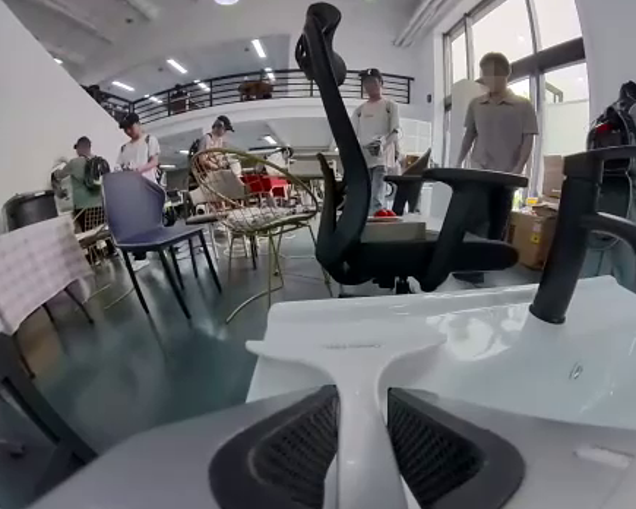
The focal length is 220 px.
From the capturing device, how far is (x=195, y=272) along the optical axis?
5.586ft

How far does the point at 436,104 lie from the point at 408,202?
468.5 centimetres

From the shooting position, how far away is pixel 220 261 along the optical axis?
2.06 meters

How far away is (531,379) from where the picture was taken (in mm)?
103

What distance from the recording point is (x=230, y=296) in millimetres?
1362

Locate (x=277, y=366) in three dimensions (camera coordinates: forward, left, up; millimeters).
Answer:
(143, 31, -77)

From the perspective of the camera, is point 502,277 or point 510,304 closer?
point 510,304

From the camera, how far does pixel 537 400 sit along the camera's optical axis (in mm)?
87

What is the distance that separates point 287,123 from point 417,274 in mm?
5979

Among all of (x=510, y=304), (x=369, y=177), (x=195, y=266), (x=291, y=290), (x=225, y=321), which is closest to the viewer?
(x=510, y=304)

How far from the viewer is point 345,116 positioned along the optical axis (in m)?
0.47

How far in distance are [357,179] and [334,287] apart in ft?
3.15

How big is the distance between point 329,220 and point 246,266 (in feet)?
4.43

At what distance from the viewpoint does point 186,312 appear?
1117 millimetres

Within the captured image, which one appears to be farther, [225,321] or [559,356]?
[225,321]

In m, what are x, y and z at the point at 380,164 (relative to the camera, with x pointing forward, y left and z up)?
(1.831, -0.524, 0.798)

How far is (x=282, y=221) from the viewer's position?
2.804 feet

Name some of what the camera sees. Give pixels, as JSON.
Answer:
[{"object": "squeegee", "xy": [357, 350]}]
